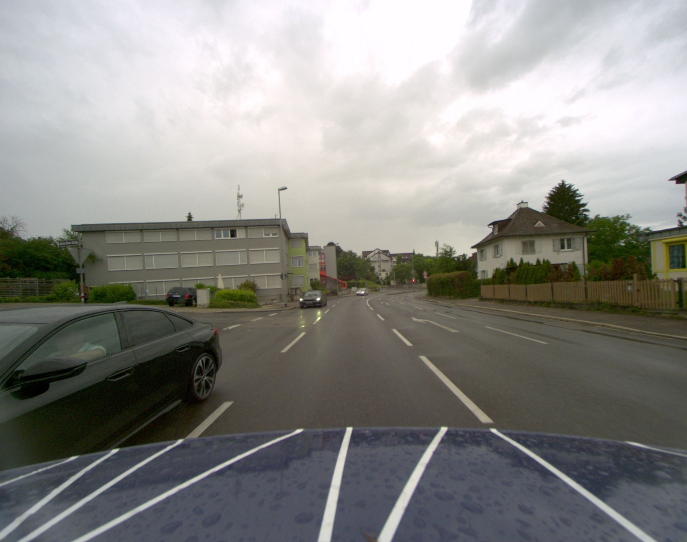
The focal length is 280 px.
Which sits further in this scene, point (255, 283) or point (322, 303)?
point (255, 283)

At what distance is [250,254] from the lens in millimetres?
35339

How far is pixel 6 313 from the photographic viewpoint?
15885 millimetres

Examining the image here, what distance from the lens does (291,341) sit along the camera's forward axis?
8.64 meters

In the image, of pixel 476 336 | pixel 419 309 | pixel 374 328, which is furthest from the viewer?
pixel 419 309

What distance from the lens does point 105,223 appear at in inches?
1309

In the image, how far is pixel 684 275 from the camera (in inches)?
564

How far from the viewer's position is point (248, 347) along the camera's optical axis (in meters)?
8.05

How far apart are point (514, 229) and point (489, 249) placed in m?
4.34

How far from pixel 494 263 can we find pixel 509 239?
13.6ft

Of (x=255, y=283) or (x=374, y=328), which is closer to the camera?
(x=374, y=328)

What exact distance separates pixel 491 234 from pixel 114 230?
45.7 m

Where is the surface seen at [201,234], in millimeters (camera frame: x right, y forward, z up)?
(-17227, 34854, 4278)

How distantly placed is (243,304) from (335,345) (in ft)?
54.1

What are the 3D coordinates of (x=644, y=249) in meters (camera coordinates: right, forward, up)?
(40.25, 36.71, 2.74)

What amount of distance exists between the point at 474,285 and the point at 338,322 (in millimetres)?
17613

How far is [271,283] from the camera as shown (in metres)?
35.5

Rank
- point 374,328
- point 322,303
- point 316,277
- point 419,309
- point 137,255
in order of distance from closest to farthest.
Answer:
point 374,328, point 419,309, point 322,303, point 137,255, point 316,277

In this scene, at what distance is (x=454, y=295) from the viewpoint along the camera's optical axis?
2763 centimetres

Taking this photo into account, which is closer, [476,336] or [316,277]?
[476,336]

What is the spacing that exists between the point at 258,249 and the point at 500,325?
30.2 m

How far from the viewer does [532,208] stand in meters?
32.0

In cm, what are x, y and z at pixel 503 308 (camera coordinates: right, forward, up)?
(958, 1647, -226)
